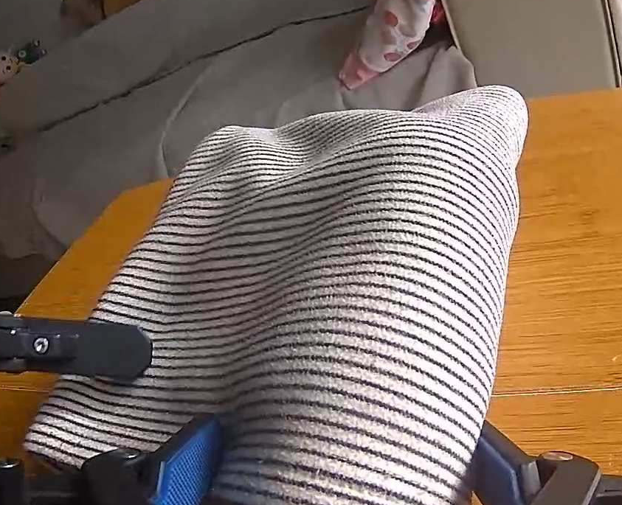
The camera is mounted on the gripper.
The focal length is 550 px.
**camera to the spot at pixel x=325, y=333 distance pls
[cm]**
About 12.5 cm

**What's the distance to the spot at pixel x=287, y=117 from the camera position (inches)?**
About 36.9 in

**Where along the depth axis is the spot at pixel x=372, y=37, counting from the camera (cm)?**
About 79.1 cm

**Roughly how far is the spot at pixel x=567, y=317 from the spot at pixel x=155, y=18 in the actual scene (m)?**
About 1.777 m

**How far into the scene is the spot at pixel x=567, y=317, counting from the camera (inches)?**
About 8.0 in

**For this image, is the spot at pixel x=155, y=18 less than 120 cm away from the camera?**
No

